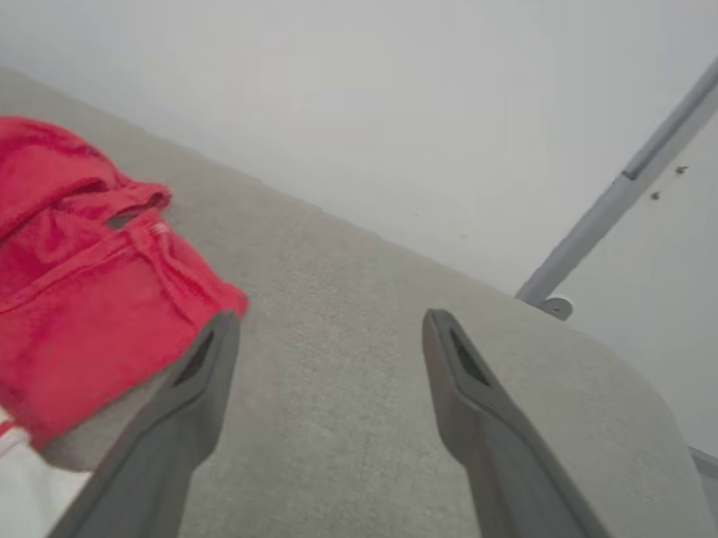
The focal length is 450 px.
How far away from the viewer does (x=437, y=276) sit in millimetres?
410

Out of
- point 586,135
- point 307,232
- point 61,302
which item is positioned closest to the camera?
point 61,302

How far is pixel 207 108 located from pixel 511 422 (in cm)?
55.7

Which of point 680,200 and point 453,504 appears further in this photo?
point 680,200

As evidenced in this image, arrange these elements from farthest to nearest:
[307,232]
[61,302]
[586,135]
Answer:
[586,135], [307,232], [61,302]

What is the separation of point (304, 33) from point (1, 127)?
32.2 cm

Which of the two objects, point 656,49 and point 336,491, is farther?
point 656,49

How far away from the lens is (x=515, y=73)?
463 mm

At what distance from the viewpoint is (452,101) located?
0.490 m

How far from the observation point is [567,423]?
1.134 ft

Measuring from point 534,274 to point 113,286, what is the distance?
0.538m

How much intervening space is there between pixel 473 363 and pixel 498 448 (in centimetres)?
1.9

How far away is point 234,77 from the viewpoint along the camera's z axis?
51.0cm

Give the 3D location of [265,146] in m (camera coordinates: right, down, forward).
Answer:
(-0.119, -0.156, 0.559)

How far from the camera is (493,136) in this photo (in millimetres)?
506

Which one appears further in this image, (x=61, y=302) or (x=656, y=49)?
(x=656, y=49)

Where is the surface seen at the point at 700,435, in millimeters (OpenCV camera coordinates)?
(565, 277, 802)

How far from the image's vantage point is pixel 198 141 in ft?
1.867

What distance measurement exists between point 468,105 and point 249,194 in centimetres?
26.0

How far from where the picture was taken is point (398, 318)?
347 mm

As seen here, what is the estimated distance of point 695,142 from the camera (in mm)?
513

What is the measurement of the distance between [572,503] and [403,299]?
300 mm

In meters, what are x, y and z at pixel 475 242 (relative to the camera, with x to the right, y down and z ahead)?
(0.147, -0.034, 0.593)
